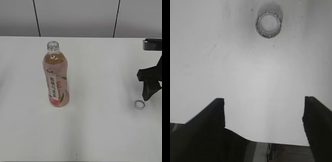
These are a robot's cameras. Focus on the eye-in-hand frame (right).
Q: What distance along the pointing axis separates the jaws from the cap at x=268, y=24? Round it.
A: 10 cm
